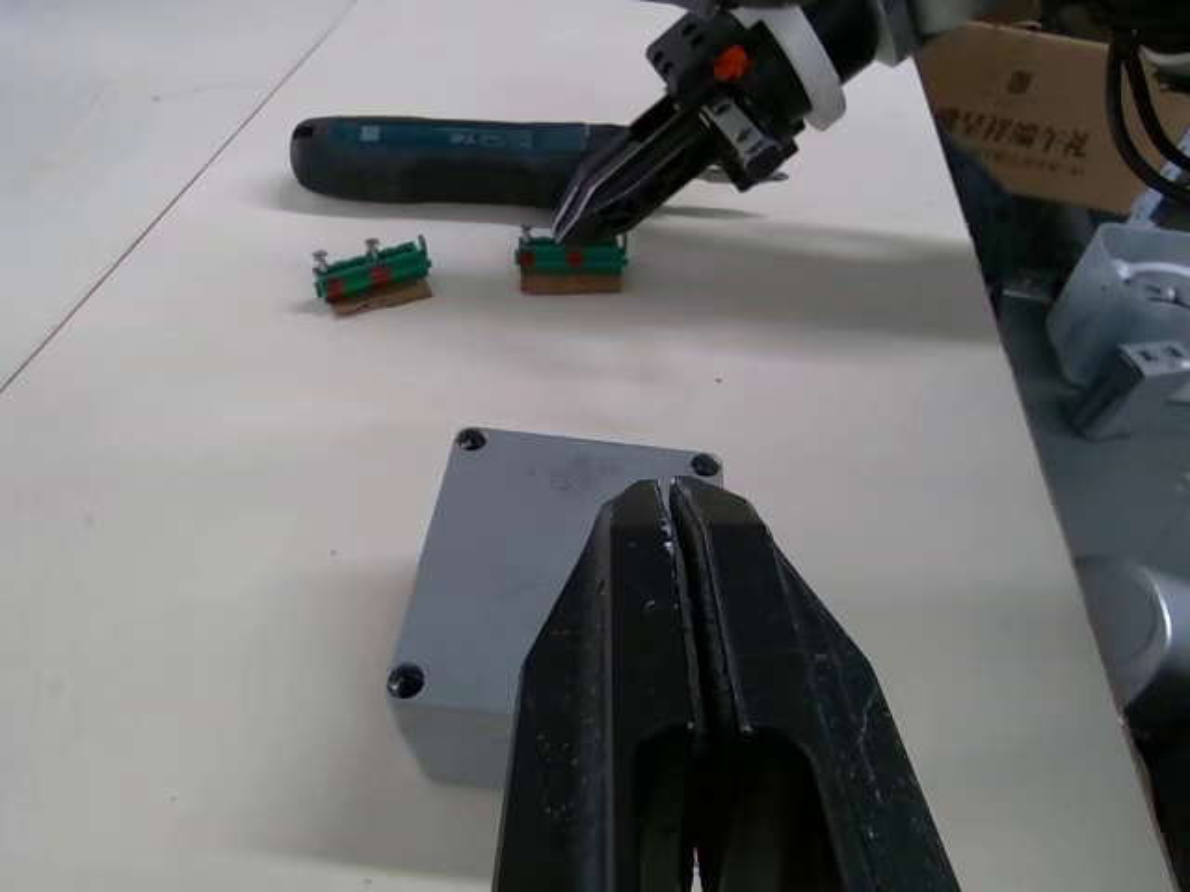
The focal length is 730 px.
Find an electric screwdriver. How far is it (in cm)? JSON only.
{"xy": [447, 153], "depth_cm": 33.9}
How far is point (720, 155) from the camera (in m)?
0.289
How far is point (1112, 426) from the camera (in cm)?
110.8
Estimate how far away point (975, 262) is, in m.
0.343
